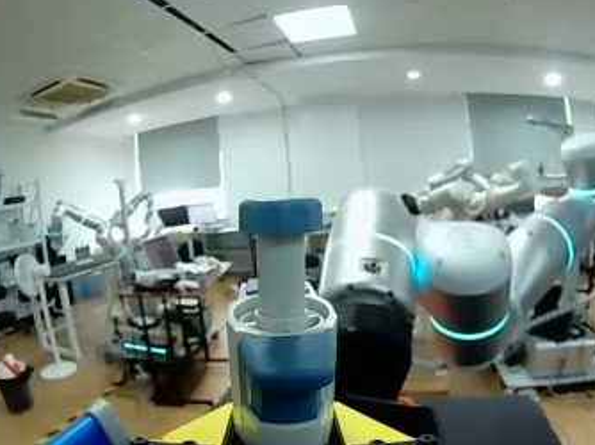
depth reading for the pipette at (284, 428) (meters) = 0.09
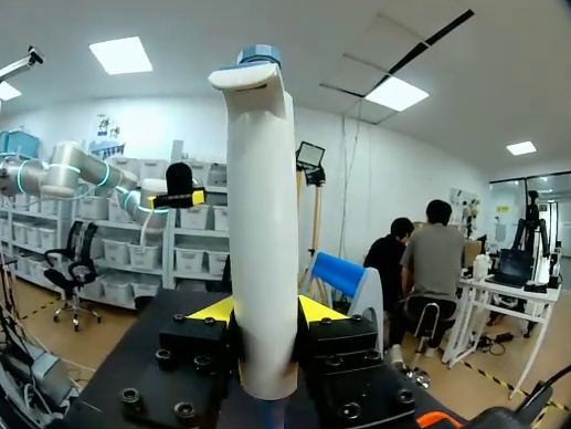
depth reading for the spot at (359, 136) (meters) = 3.12
